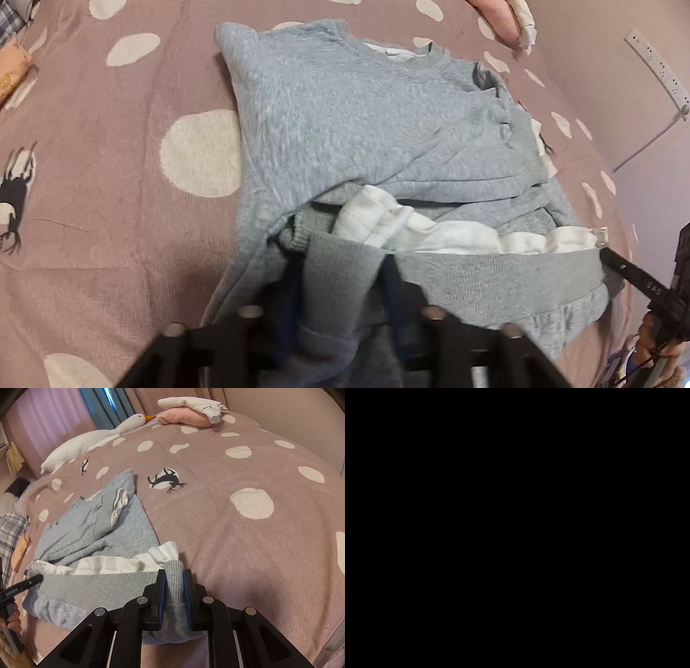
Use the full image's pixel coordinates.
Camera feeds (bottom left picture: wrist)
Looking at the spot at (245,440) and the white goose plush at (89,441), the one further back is the white goose plush at (89,441).
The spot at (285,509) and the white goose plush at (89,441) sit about 95.5 centimetres from each other.
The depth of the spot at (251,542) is 13.6 centimetres.
